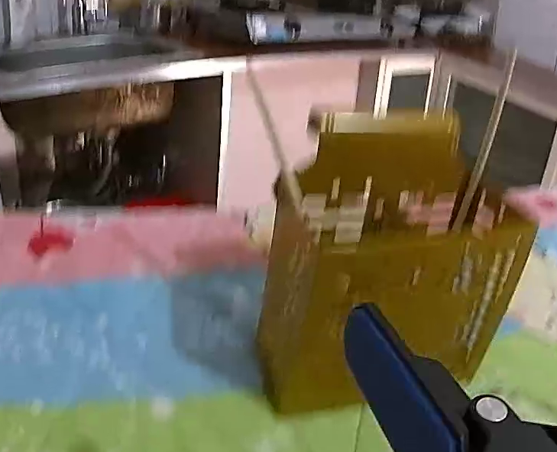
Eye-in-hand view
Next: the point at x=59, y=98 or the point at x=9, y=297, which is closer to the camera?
point at x=9, y=297
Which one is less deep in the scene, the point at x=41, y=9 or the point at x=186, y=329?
point at x=186, y=329
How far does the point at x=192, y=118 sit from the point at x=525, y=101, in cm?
106
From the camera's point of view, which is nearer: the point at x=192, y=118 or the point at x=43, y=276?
point at x=43, y=276
